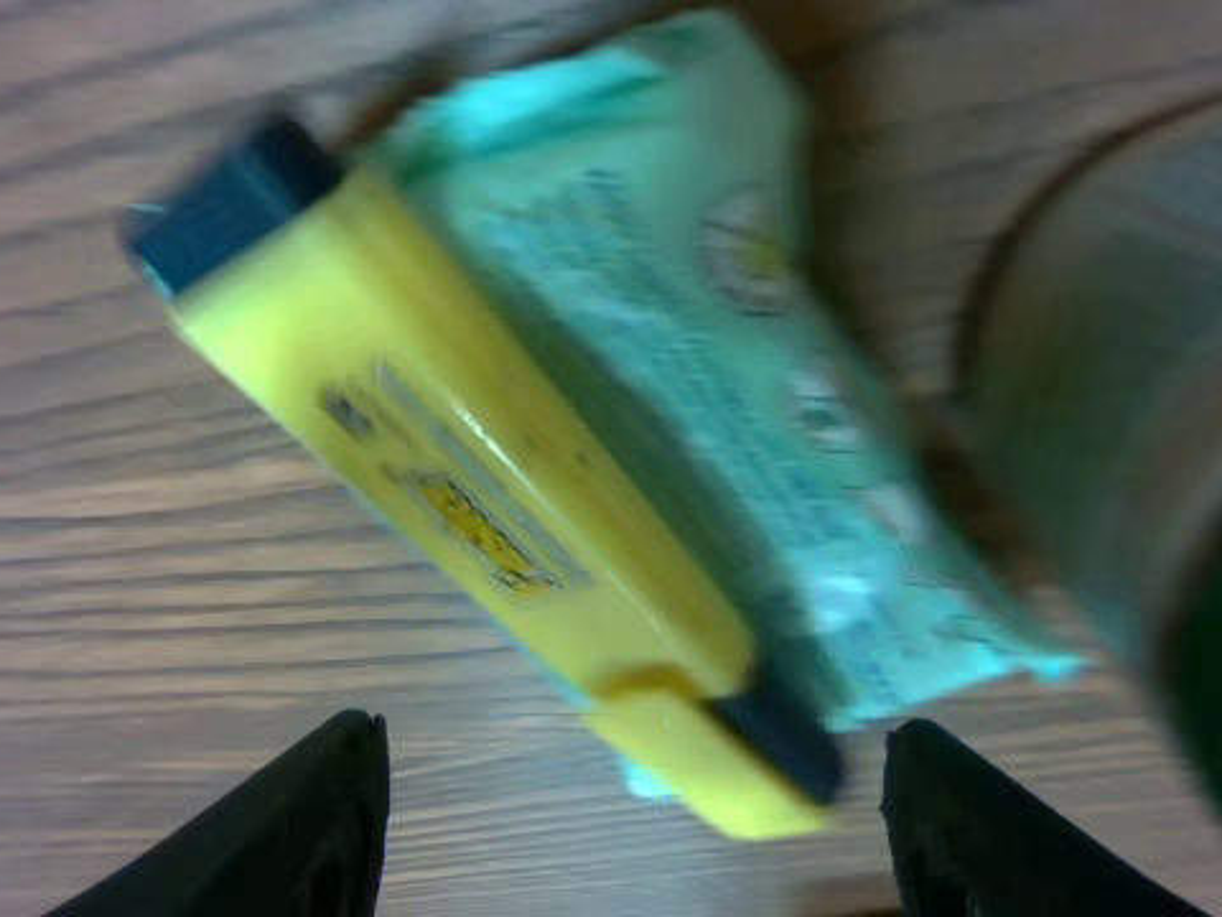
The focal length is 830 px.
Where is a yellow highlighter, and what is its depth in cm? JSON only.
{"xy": [332, 309], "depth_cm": 8.3}
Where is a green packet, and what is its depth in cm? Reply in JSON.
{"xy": [596, 166], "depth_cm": 8.2}
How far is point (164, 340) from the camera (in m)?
0.126
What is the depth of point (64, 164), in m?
0.113
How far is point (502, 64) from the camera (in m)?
0.106
